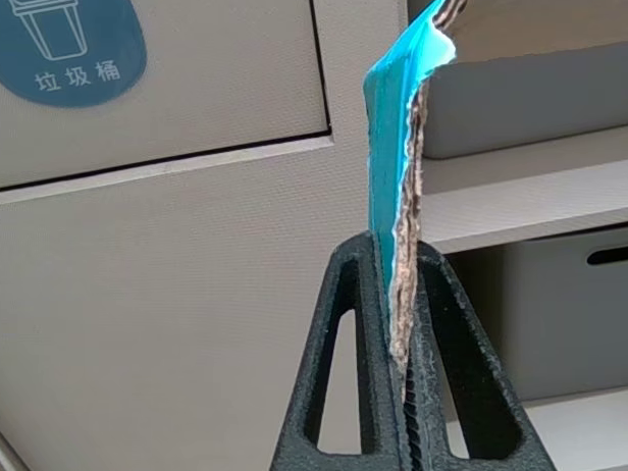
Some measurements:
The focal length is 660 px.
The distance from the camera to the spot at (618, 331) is 30.2 inches.
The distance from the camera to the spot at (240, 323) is 21.6 inches.
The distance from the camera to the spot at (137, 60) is 16.7 inches.
